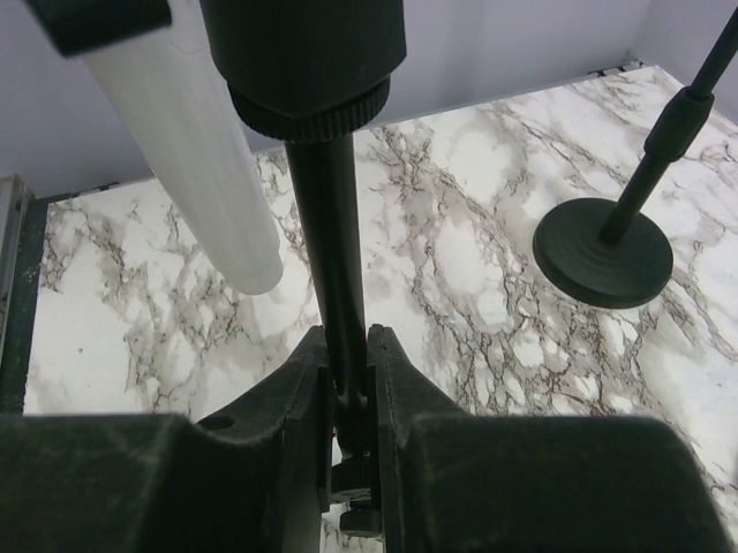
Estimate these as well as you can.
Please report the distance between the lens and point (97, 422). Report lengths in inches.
1.3 inches

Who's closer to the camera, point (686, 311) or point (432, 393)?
point (432, 393)

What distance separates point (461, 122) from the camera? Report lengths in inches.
19.4 inches

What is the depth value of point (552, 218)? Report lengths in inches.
15.4 inches

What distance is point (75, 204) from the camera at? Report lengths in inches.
17.2 inches

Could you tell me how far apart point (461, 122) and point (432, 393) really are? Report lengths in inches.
18.0 inches

